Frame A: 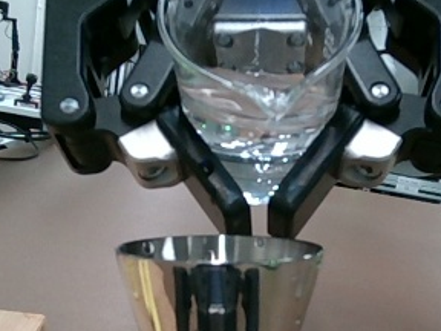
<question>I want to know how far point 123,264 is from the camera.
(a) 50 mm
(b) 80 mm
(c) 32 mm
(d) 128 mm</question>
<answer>(d) 128 mm</answer>
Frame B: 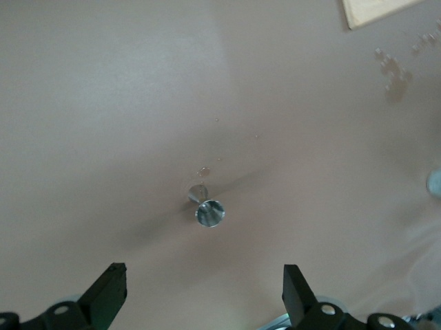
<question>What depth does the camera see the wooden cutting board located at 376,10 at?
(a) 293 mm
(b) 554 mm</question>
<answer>(b) 554 mm</answer>
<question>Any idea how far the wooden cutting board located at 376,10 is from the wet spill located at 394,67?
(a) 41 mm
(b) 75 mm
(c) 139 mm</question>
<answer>(c) 139 mm</answer>
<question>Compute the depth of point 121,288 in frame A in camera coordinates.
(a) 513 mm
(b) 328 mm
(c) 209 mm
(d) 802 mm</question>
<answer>(a) 513 mm</answer>
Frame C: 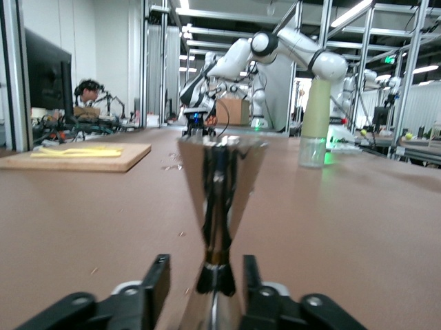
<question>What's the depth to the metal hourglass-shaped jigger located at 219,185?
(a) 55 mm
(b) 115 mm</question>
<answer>(b) 115 mm</answer>
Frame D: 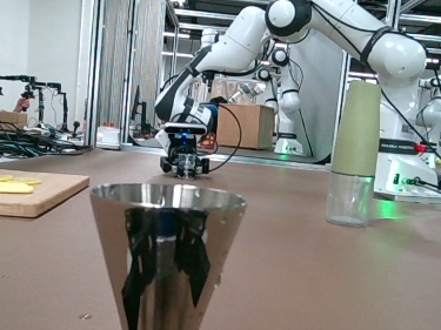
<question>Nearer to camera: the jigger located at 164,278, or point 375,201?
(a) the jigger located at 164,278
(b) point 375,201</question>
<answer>(a) the jigger located at 164,278</answer>
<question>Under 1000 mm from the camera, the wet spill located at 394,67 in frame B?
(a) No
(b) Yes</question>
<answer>(b) Yes</answer>
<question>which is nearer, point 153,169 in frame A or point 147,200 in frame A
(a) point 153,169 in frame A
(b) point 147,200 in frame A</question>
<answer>(a) point 153,169 in frame A</answer>
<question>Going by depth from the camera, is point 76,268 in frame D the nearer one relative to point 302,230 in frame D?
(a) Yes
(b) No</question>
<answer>(a) Yes</answer>
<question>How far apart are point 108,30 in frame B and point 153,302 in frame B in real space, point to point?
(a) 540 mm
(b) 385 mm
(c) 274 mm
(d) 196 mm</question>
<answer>(a) 540 mm</answer>
